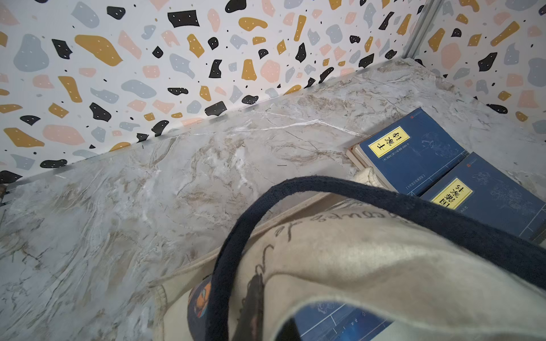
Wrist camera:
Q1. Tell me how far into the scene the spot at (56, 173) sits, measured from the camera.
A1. Roughly 42.6 cm from the viewpoint.

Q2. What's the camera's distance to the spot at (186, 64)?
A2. About 41.1 cm from the camera.

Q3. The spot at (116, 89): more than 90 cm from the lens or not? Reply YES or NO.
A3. NO.

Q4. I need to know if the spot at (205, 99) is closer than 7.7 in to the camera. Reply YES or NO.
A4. NO.

